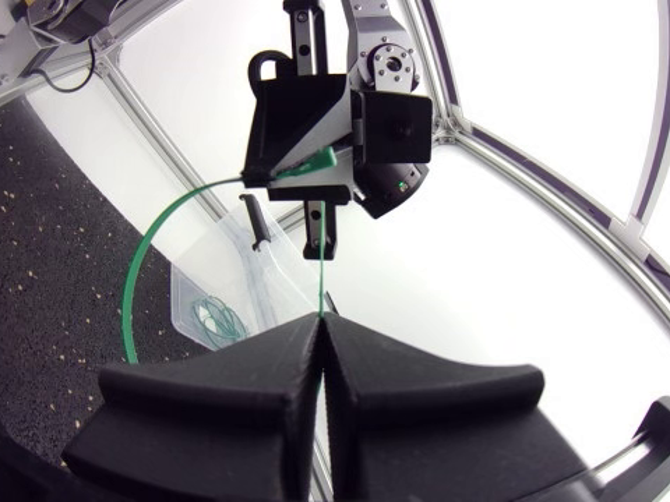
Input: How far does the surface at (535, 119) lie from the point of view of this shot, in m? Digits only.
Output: 0.600
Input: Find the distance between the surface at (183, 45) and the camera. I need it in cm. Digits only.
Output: 55.4
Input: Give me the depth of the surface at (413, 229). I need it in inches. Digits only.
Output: 31.4
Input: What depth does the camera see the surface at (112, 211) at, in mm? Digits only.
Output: 363
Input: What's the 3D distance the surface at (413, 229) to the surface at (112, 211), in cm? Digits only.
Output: 67.2
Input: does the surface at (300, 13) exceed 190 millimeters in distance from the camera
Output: no
